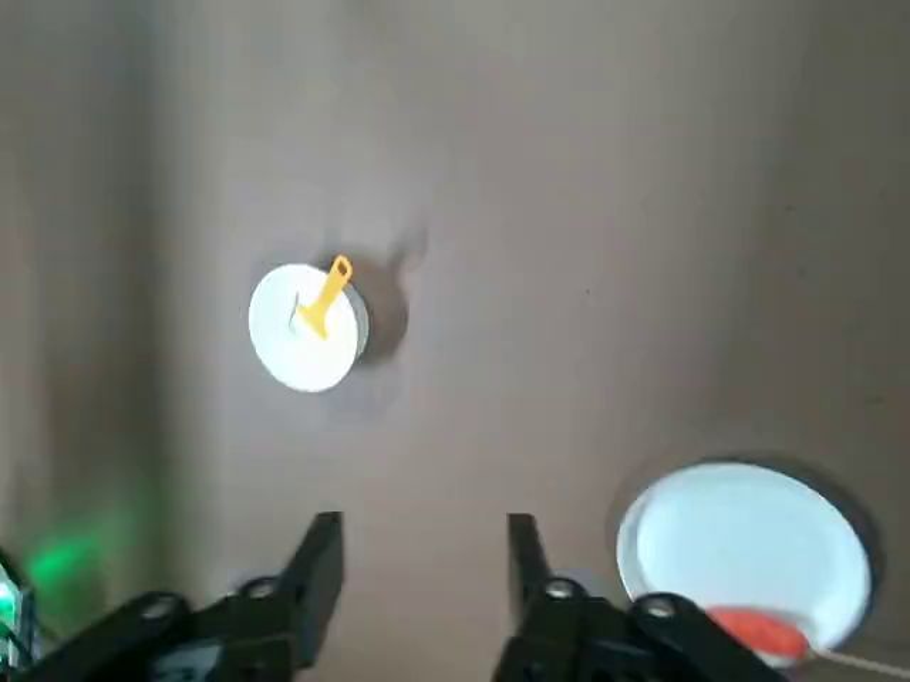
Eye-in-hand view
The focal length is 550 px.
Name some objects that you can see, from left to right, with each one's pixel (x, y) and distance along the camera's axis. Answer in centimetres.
white round container: [289, 348]; 53.2 cm
yellow handled tool: [340, 273]; 48.7 cm
white plate: [711, 534]; 46.1 cm
orange-red spatula: [764, 632]; 44.0 cm

